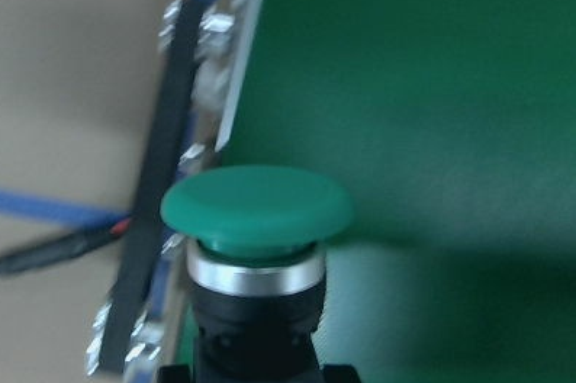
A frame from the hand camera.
Need the green-capped button's length. Measure in millimetres. No need to be exact. 42
